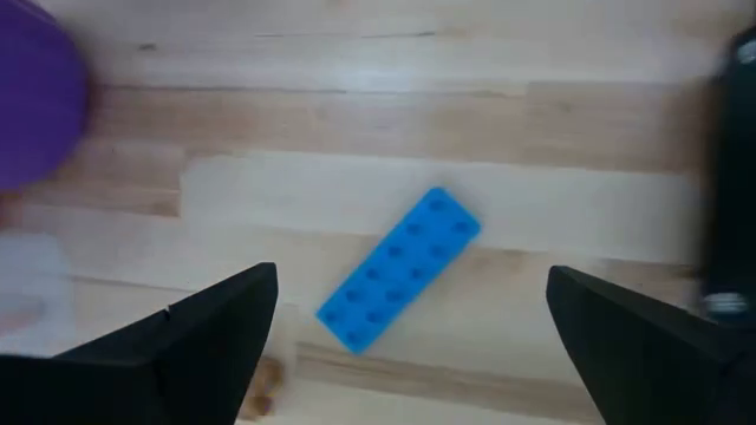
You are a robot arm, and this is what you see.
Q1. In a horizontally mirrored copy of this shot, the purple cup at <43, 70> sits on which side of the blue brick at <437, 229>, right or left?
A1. right

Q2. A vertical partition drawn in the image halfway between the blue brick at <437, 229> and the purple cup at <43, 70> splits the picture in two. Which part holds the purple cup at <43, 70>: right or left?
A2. left

